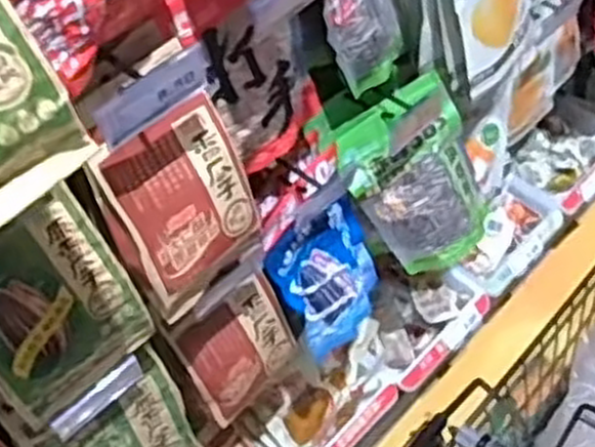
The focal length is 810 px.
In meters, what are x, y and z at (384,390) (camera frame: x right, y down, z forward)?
(0.151, 0.289, 1.404)

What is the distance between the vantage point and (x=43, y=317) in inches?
27.46

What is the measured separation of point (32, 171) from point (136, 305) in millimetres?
289

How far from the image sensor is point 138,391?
2.949ft

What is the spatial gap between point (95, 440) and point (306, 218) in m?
0.35

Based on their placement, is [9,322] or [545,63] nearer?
[9,322]

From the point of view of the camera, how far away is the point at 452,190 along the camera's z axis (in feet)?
3.67

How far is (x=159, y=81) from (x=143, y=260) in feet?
0.56

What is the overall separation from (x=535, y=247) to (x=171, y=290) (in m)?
1.02

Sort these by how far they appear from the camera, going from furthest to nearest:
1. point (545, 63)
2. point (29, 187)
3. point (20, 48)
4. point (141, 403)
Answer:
point (545, 63), point (141, 403), point (29, 187), point (20, 48)

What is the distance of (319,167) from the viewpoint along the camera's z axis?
3.381 ft

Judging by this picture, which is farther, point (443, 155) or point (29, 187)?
point (443, 155)

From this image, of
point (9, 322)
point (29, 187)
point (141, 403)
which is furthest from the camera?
point (141, 403)

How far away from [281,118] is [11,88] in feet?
1.52

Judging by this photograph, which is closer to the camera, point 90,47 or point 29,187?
point 29,187

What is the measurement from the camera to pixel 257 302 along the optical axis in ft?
3.29

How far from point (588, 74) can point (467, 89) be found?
30.52 inches

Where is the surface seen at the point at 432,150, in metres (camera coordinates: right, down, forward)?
(0.182, -0.098, 1.092)

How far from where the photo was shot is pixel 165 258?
740 millimetres

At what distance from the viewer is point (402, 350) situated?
145.3 centimetres

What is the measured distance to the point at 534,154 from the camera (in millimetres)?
1721

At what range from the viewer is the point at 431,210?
112.0 cm

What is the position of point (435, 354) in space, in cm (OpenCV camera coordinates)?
(24.7, 23.3, 144.4)
